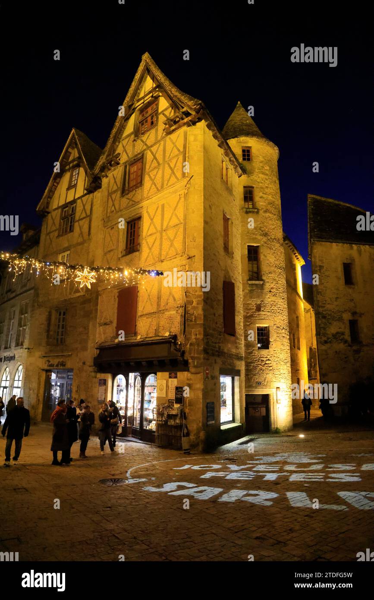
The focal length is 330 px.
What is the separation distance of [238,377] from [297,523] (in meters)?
8.90

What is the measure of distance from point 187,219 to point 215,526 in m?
9.64

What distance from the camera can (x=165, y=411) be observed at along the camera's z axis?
11055 mm

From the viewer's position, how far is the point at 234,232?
14750mm

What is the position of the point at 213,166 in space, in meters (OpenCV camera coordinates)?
(1.06, -5.34, 13.34)

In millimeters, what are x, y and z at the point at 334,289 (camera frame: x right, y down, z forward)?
(8587, -588, 19297)

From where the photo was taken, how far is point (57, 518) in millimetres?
4832

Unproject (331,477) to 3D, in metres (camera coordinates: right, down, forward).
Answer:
(2.95, 3.62, 6.78)

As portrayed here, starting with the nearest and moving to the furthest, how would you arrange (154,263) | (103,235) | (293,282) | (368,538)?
(368,538) → (154,263) → (103,235) → (293,282)

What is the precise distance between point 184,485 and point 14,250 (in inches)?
888

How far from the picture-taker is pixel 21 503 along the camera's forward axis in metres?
5.41

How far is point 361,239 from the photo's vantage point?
67.2 ft

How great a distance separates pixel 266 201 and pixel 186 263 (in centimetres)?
701

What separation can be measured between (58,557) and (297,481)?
15.5ft

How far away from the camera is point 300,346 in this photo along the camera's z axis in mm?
21125

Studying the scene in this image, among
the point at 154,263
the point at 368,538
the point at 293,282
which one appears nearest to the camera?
the point at 368,538

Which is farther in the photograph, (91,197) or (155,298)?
(91,197)

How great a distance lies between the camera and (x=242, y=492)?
20.0 ft

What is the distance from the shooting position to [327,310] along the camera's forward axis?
1898 cm

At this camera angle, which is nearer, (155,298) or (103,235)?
(155,298)

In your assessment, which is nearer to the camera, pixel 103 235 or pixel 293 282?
pixel 103 235

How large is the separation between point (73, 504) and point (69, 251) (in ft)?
46.4
